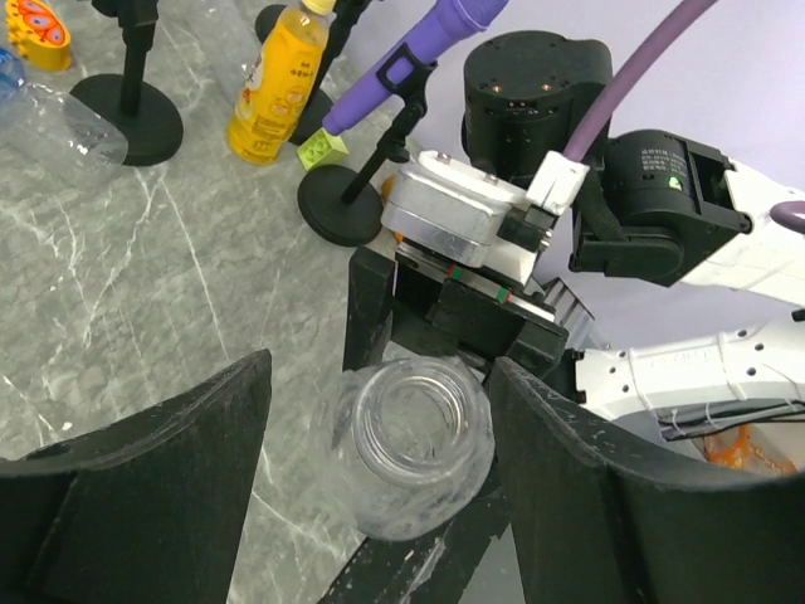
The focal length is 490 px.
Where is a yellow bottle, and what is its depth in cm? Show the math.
Position in the image: (274, 95)
Edge pixels: (256, 64), (310, 90)
Size in pixels = √((310 - 256)² + (90 - 64)²) = 60 px
True size ≈ 5.8 cm
Distance from the camera = focal length · true size / size in pixels = 490 · 5.8 / 60 = 47.4 cm
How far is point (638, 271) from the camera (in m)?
0.273
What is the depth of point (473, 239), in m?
0.175
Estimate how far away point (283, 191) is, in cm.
59.2
